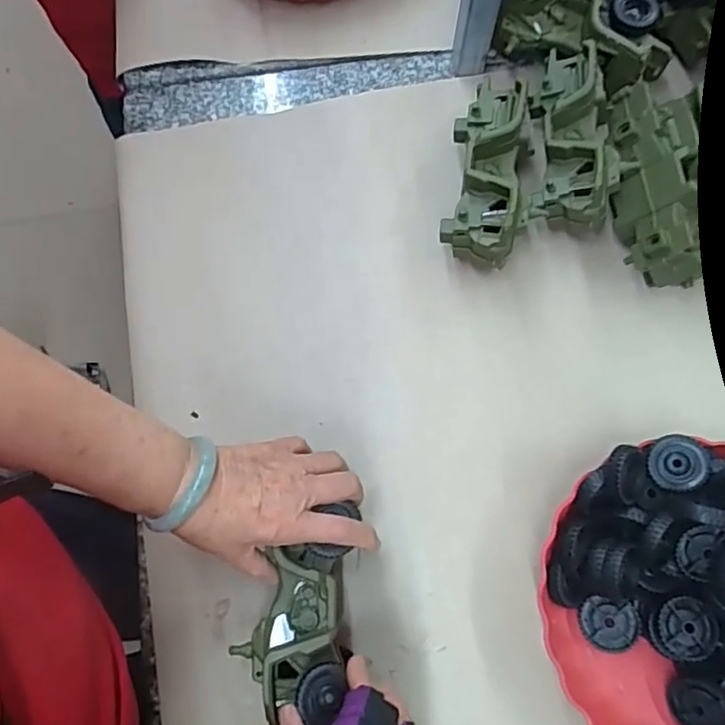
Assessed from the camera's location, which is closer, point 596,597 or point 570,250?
point 596,597

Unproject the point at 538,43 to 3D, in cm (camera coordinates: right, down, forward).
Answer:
(17.8, -32.3, 60.2)

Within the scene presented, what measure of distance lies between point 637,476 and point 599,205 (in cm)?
23.4

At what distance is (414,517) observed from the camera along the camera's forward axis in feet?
1.656

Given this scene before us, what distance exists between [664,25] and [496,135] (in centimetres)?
26.1

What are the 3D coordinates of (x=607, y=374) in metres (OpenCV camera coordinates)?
(0.217, 0.010, 0.527)

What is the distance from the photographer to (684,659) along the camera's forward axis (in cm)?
44.3

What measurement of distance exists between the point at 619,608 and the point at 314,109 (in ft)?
1.795

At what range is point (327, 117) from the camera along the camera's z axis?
2.047ft

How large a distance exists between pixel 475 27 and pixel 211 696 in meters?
0.658

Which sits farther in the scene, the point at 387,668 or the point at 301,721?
the point at 387,668

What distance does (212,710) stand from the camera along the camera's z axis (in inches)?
18.61

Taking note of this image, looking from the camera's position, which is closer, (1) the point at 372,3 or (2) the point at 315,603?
(2) the point at 315,603

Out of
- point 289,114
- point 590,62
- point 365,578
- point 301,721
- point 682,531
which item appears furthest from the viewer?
point 289,114

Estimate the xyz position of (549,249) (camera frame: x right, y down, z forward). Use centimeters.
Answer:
(18.2, -11.0, 58.0)

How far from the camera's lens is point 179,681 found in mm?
476

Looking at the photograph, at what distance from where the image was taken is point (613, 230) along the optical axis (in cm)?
56.3

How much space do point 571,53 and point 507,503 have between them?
445mm

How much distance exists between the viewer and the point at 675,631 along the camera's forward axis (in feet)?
1.464

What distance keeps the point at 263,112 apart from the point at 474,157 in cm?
23.9

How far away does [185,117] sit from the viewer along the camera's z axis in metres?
0.635

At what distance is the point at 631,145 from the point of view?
544mm

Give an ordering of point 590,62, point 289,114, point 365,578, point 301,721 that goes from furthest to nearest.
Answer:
point 289,114, point 590,62, point 365,578, point 301,721
